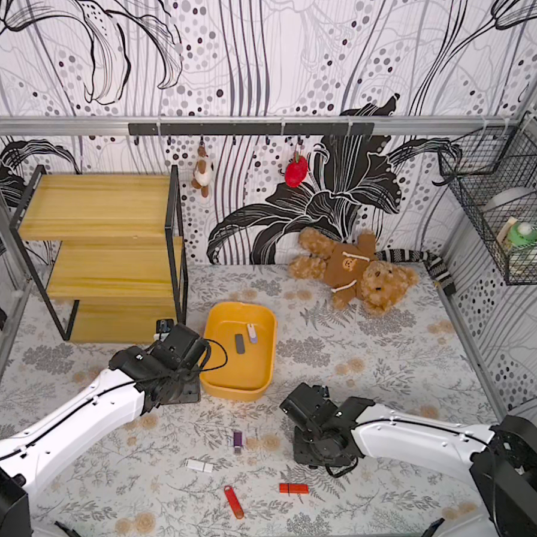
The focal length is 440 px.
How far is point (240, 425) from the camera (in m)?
0.93
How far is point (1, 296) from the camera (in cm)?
115.5
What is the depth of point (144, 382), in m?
0.56
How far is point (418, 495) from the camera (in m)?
0.84
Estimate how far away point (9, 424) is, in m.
0.95
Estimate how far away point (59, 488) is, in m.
0.86
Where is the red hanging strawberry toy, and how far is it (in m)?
(295, 171), 0.961 m
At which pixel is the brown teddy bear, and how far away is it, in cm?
(352, 270), 111.7 cm
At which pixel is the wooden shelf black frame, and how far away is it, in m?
(121, 244), 1.061 m
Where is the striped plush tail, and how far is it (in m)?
(437, 268), 1.235 m
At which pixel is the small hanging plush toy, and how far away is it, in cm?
(202, 171), 94.7 cm
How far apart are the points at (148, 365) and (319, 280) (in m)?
0.70
